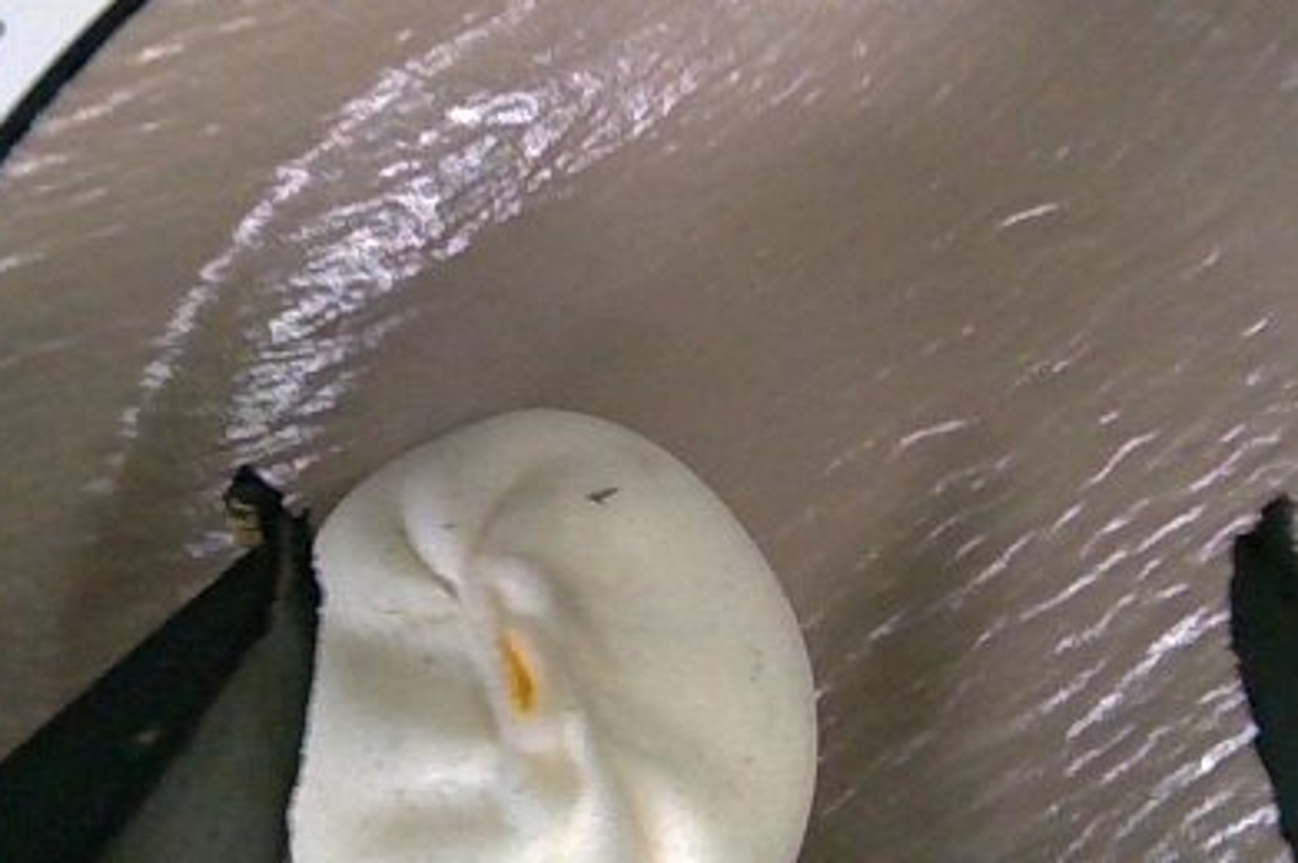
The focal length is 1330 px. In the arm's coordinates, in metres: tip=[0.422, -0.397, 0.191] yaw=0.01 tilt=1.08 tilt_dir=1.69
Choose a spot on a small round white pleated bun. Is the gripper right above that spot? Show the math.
Small round white pleated bun: at (552, 801)
Where the gripper would land: (784, 663)
Error right in the picture ~ -0.019 m
Error up in the picture ~ -0.014 m
Picture right, in the arm's axes = (cos(yaw), sin(yaw)) = (cos(0.01), sin(0.01)) = (1.000, 0.010)
Picture up, in the arm's axes = (-sin(yaw), cos(yaw)) = (-0.010, 1.000)
Move = error right * picture right + error up * picture up = -0.019 * (1.000, 0.010) + (-0.014) * (-0.010, 1.000) = (-0.019, -0.014) m
Target = tip + move = (0.422, -0.397) + (-0.019, -0.014) = (0.403, -0.411) m
Length of the move = sqrt((-0.019)**2 + (-0.014)**2) = 0.024 m
Lined up (within 0.02 m)? 0.024 >= 0.02, so no
